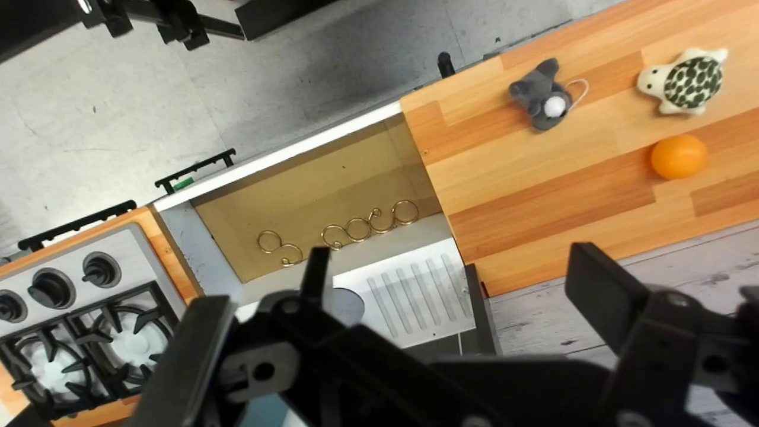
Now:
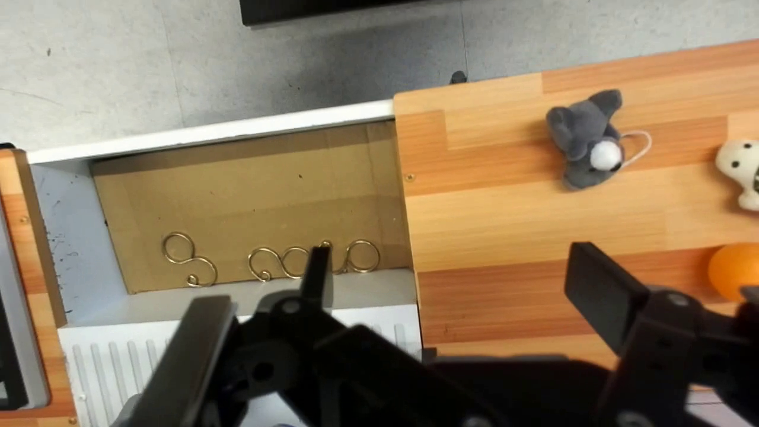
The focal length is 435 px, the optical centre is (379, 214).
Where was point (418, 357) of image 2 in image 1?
[464, 273]
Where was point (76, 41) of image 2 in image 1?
[113, 93]
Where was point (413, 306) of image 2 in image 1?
[450, 239]
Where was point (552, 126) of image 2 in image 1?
[514, 96]
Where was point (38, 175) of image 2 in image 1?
[165, 218]
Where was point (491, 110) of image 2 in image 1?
[471, 90]
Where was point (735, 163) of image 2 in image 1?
[649, 86]
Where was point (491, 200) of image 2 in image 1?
[487, 153]
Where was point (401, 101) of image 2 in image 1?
[405, 102]
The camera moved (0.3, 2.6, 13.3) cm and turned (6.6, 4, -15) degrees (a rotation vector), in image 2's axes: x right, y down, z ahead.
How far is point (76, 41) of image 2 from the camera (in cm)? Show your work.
Same point in image 1: (113, 93)
Lens distortion: small
Corrected for the turn = (113, 93) rotated by (-6.6, -4, 15) degrees = (115, 73)
Parallax in x = 115 - 76 = 39 px
Pixels from centre = 115 - 379 = -264 px
Depth = (focal length * move right - pixels from centre * move ahead) / parallax = (435 * 0.3 - (-264) * 13.3) / 39 = (130.5 - (-3511.2)) / 39 = 3641.7 / 39 = 93.4 cm
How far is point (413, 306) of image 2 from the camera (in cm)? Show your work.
Same point in image 1: (450, 239)
Lens distortion: small
Corrected for the turn = (450, 239) rotated by (-6.6, -4, 15) degrees = (405, 303)
Parallax in x = 405 - 413 = -8 px, too small to triangulate
Estimated depth: about 33.7 cm
